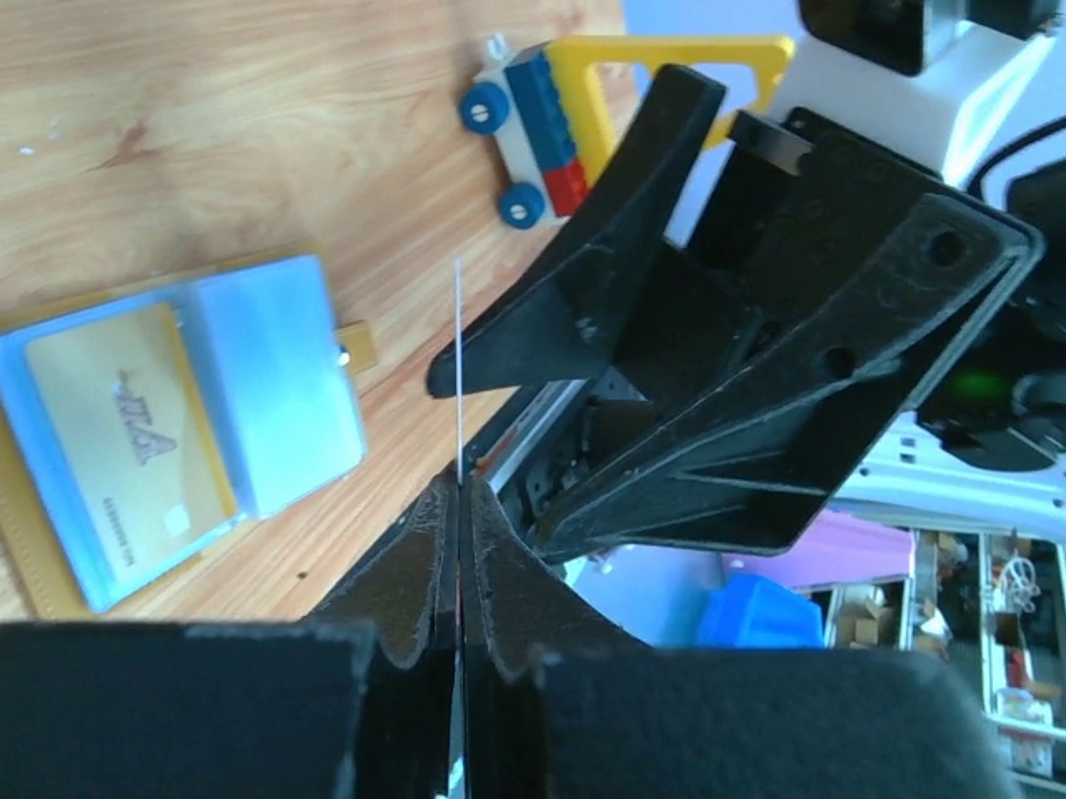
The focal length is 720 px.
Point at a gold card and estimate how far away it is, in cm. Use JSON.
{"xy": [112, 373], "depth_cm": 23.8}
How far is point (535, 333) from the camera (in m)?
0.222
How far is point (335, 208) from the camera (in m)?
0.334
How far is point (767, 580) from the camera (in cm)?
78.9
